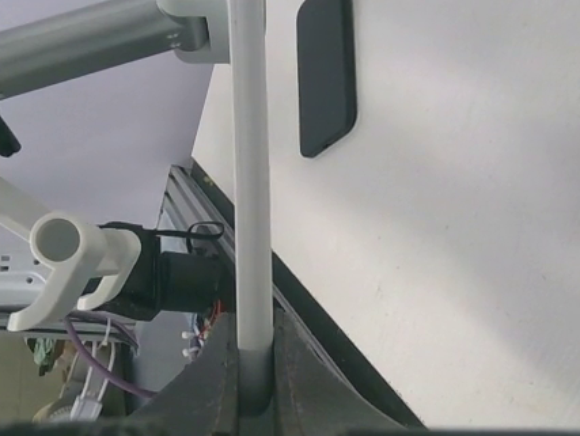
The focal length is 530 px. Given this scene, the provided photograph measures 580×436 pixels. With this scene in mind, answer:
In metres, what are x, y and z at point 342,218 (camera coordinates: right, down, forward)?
(0.038, 0.001, 0.389)

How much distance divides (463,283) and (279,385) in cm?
20.9

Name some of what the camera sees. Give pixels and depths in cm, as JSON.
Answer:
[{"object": "thin white base plate", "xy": [246, 131], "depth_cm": 11.2}]

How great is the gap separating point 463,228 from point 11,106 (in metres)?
0.64

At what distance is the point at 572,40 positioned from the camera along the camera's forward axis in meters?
0.25

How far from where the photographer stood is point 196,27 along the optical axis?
0.439ft

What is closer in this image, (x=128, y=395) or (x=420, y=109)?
(x=420, y=109)

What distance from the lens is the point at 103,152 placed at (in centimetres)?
77.3

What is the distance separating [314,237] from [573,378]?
0.752ft

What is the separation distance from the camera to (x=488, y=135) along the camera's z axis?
0.930 ft

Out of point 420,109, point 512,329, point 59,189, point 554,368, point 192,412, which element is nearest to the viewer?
point 192,412

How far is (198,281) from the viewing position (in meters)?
0.53

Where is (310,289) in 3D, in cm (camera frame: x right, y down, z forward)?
(1.6, 5.7, 41.2)

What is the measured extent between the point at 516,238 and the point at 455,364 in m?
0.07

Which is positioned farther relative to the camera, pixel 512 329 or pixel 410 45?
pixel 410 45

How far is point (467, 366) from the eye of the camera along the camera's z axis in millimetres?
267

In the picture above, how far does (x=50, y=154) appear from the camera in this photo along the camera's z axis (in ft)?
2.46

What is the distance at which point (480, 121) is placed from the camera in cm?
29.0
